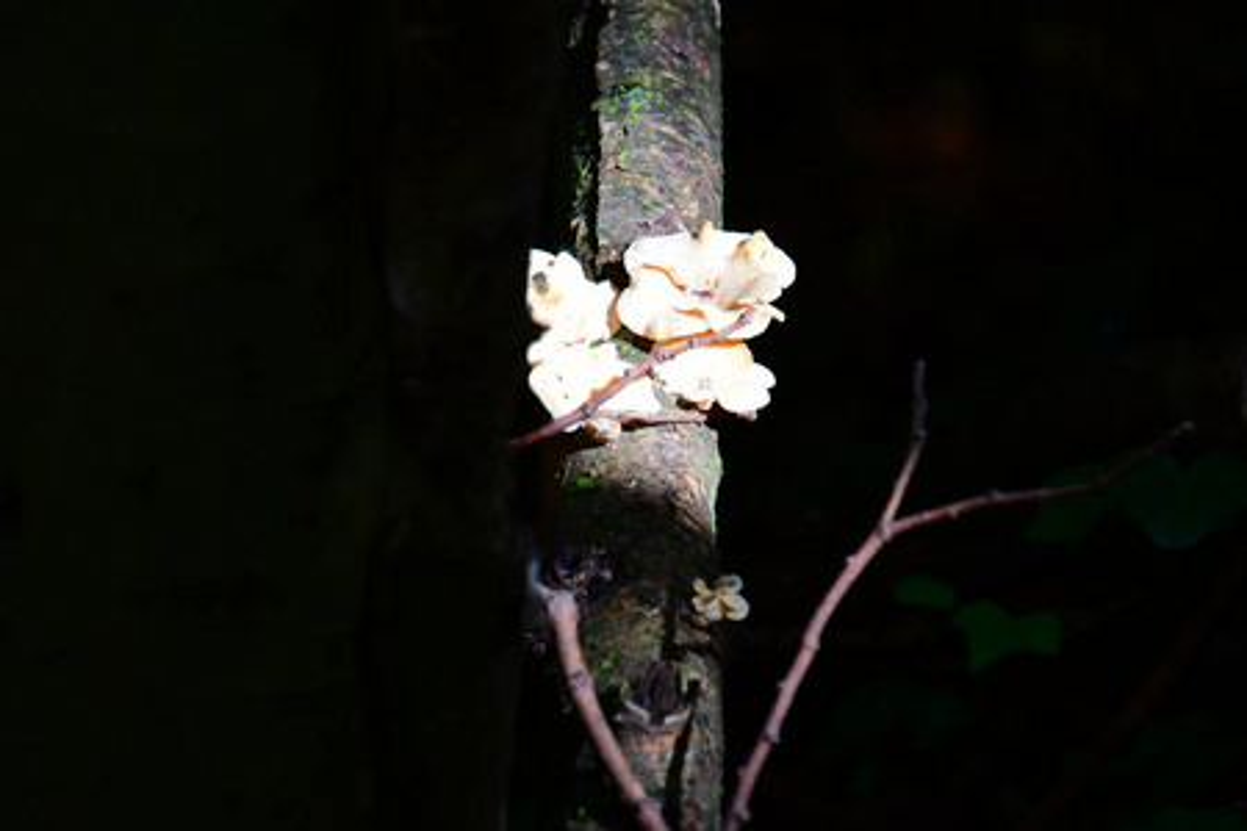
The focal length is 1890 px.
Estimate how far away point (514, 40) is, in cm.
29.3
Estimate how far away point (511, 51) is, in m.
0.293
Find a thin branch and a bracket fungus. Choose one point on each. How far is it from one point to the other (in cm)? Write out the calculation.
Thin branch: pixel (630, 378), depth ≈ 46.0 cm
Bracket fungus: pixel (658, 317), depth ≈ 51.7 cm
Offset in the image plane ≈ 1.9 cm
Depth offset = 51.7 − 46.0 = 5.7 cm
Straight-line distance = √(offset in the image plane² + depth offset²) = √(1.9² + 5.7²) = 6.0 cm
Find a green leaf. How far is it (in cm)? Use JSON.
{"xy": [1004, 632], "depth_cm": 71.4}
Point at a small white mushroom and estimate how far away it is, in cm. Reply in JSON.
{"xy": [702, 283], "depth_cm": 52.7}
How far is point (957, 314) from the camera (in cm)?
94.1
